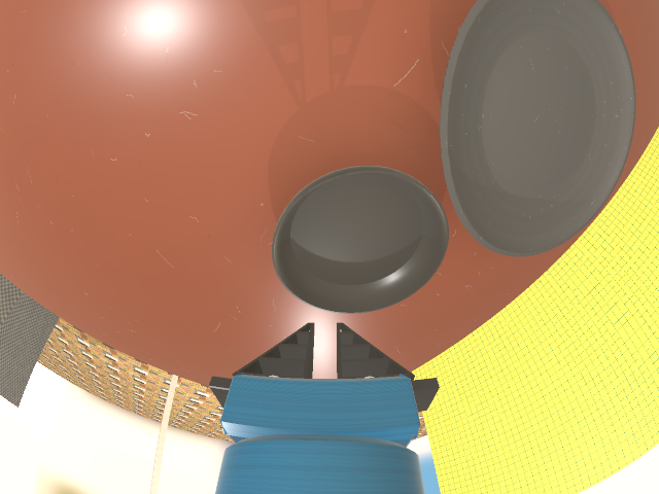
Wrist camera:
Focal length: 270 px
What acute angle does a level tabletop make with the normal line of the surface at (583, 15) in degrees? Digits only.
60
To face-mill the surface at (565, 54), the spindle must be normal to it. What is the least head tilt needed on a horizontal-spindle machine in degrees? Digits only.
90
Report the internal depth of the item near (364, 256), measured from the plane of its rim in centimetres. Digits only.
2
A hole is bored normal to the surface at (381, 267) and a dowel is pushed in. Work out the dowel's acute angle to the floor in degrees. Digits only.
90
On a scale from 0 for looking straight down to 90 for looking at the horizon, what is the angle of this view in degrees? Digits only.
38
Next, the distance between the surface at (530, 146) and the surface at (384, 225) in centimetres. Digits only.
12
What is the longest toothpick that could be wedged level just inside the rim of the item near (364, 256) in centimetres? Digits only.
11
